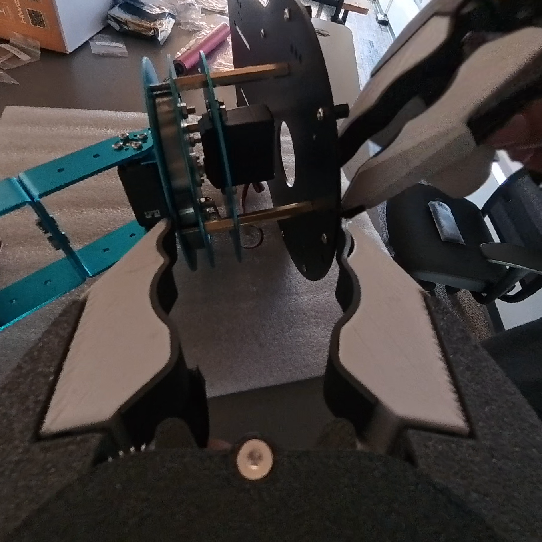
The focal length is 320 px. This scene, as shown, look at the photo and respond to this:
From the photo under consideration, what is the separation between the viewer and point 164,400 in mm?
71

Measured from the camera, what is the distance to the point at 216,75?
15.1cm

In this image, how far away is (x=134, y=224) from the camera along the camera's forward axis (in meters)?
0.191

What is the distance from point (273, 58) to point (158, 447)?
0.189m

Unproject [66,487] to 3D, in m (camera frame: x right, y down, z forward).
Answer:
(-0.031, 0.032, 0.049)

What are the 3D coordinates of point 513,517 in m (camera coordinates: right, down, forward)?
(0.036, 0.037, 0.053)

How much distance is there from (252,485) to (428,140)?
0.138 m

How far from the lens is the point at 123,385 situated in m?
0.067

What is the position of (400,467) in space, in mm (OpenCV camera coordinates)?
(20, 31, 54)

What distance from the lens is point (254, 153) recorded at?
0.165 meters

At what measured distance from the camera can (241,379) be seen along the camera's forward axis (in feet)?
0.636

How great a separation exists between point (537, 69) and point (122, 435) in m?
0.168

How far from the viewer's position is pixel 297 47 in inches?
5.37

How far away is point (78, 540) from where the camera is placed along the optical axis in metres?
0.044

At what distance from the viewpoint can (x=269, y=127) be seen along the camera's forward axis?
0.527ft

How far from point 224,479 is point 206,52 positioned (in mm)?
492
